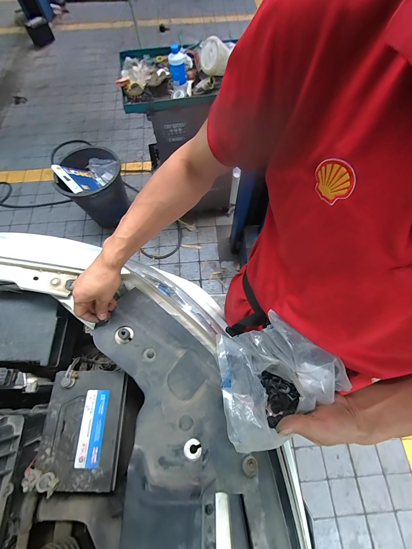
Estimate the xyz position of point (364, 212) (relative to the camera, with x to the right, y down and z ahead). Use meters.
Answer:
(0.131, -0.052, 0.191)

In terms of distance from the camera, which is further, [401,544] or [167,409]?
[401,544]

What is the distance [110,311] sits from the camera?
505 millimetres

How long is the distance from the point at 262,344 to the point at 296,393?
0.260 ft

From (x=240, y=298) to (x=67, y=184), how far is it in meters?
1.30

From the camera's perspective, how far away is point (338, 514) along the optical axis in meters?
1.21

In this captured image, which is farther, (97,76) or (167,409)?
(97,76)

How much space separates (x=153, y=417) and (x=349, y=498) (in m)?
1.49

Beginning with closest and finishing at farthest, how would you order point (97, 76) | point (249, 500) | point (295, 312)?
point (295, 312)
point (249, 500)
point (97, 76)

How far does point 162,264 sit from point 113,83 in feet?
5.30

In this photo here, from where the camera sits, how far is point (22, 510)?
0.47 m

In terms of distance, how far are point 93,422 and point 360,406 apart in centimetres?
51.2

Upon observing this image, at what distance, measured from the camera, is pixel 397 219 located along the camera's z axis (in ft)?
0.56

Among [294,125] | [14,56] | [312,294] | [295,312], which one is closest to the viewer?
[294,125]

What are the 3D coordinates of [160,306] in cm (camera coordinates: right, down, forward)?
(-10.5, 7.4, 53.0)

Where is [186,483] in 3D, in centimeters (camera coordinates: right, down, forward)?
(-3.4, 37.3, 40.9)

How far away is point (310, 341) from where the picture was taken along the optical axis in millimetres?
340

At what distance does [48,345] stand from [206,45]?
1.20 meters

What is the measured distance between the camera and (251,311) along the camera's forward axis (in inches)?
18.10

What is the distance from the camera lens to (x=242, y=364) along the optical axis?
35.2cm

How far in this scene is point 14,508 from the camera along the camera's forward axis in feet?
1.53

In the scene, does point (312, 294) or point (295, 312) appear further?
point (295, 312)

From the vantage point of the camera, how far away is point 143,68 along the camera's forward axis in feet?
3.13
